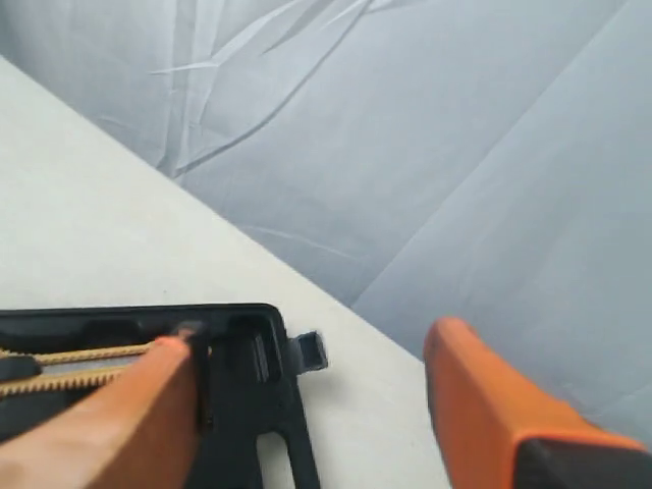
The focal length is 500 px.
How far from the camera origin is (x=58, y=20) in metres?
0.529

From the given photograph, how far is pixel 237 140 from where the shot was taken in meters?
0.507

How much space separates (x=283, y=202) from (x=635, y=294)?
0.323 meters

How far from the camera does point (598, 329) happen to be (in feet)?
1.429

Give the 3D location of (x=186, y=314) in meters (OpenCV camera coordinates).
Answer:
(-0.091, 0.061, 0.334)

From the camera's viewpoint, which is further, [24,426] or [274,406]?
[274,406]

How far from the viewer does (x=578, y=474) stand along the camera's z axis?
63 millimetres

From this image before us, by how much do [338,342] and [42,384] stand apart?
0.210 metres

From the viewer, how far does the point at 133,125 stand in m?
0.556

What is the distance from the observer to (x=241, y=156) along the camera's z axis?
1.693 ft

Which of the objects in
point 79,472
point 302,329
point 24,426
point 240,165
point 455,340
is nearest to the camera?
point 79,472

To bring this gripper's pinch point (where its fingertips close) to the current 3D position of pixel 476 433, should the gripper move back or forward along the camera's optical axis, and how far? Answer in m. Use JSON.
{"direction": "back", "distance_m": 0.027}

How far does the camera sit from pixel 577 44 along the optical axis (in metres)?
0.328

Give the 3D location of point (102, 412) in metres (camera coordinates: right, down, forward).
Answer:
(-0.033, 0.029, 0.076)

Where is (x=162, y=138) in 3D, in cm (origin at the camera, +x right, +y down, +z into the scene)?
(-17.6, -9.2, 54.9)

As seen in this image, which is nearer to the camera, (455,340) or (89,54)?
(455,340)

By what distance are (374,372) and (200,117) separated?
0.303 m

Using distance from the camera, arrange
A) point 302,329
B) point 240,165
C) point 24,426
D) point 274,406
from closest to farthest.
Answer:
1. point 24,426
2. point 274,406
3. point 302,329
4. point 240,165

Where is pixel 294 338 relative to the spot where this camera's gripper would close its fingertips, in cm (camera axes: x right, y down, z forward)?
(-2.0, 5.0, 23.2)

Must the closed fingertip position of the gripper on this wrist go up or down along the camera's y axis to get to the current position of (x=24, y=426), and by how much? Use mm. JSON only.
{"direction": "down", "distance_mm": 73}

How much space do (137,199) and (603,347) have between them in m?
0.417

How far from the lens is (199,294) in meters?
0.377

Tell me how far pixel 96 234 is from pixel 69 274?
39mm

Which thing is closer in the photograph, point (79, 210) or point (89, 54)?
point (79, 210)

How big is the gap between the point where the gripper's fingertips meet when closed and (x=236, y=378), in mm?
220

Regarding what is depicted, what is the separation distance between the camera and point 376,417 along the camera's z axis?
0.378 metres

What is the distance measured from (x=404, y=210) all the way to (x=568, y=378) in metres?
0.222
